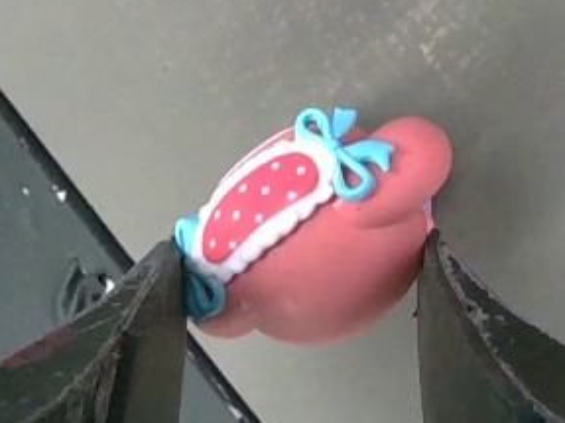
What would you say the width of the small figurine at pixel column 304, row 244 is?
Something like 4.1 centimeters.
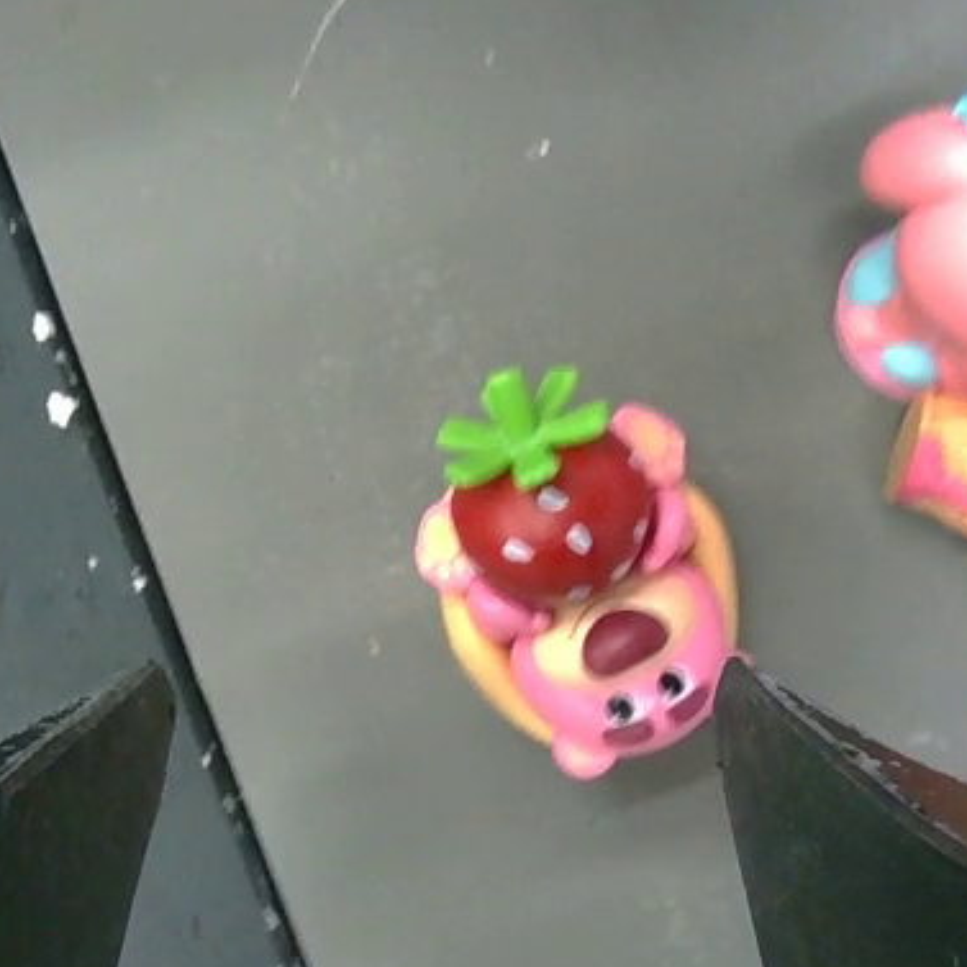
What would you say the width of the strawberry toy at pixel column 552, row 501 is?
Something like 2.8 centimeters.
